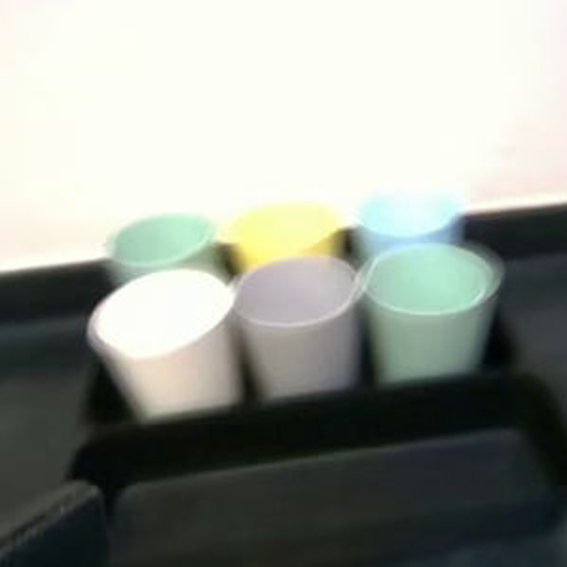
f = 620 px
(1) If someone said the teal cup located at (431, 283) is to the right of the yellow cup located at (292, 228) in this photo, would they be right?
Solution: yes
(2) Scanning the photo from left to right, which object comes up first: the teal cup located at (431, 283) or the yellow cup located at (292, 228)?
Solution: the yellow cup
